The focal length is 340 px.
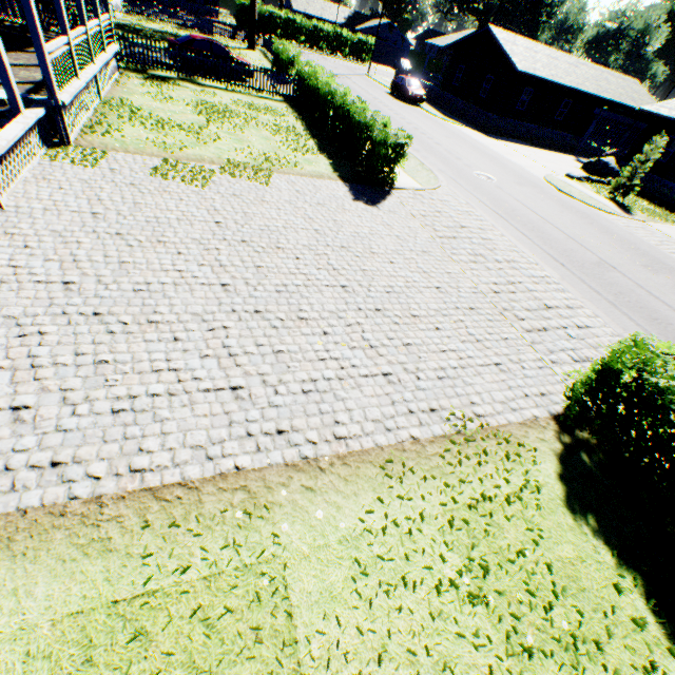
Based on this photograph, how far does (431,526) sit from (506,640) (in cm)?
120

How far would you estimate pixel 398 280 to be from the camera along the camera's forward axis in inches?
323

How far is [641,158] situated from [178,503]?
27602mm

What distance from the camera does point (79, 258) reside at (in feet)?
20.2

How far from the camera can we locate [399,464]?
184 inches

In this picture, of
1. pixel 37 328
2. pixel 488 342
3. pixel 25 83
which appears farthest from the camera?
pixel 25 83

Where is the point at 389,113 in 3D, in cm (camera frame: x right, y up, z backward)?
(389, 1668, -2512)

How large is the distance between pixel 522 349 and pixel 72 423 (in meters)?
7.93

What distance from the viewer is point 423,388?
228 inches

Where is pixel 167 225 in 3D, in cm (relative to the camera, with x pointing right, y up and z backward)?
(-384, 254, -762)

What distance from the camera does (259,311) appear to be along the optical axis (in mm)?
6258

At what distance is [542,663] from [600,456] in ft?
11.4

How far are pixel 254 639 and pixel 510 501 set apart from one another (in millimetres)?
3473

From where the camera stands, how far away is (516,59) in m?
28.4

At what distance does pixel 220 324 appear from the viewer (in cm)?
580

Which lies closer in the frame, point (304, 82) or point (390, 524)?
point (390, 524)

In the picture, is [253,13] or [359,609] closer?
[359,609]

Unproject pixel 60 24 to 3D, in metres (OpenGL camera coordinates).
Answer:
(-7.63, 8.62, -9.30)

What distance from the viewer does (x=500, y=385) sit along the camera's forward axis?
20.7 ft

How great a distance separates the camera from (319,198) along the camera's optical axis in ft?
35.0

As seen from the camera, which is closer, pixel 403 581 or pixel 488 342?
pixel 403 581

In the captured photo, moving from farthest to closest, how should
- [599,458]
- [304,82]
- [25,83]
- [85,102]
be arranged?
[304,82] > [85,102] > [25,83] > [599,458]

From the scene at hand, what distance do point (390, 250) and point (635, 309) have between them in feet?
25.0
